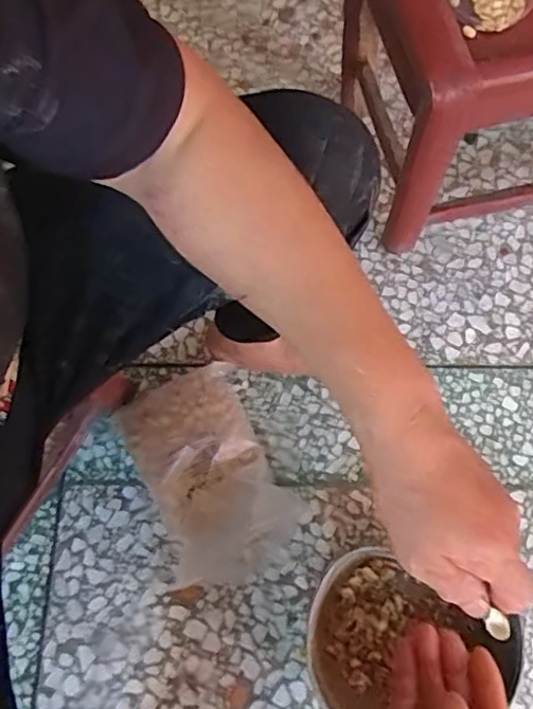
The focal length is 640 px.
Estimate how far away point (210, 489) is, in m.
0.666
